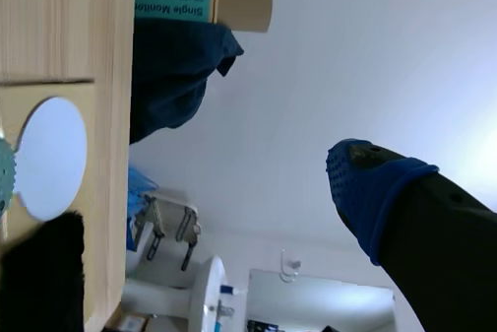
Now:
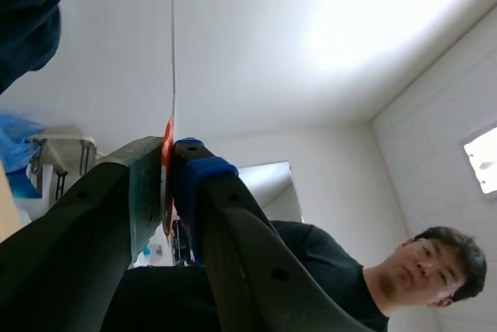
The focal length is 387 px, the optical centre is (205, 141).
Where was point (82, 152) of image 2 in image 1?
[183, 218]
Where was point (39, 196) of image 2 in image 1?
[134, 250]
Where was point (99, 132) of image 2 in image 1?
[204, 205]
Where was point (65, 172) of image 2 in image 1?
[162, 235]
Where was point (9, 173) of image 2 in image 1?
hidden
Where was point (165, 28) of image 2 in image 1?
[290, 121]
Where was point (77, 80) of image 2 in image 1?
[198, 151]
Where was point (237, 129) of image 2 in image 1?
[340, 239]
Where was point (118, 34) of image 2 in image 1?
[245, 118]
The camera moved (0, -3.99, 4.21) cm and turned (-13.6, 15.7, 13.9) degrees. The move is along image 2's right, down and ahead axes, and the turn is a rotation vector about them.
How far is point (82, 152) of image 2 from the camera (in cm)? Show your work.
In image 1: (183, 218)
Lens distortion: small
Corrected for the turn = (183, 218) rotated by (13.6, -15.7, -13.9) degrees = (83, 143)
Parallax in y = 143 - 152 = -9 px, too small to triangulate
Depth ≈ 206.2 cm
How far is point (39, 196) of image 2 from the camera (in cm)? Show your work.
In image 1: (134, 250)
Lens distortion: small
Corrected for the turn = (134, 250) rotated by (13.6, -15.7, -13.9) degrees = (42, 188)
Parallax in y = 188 - 196 = -8 px, too small to triangulate
Depth ≈ 208.8 cm
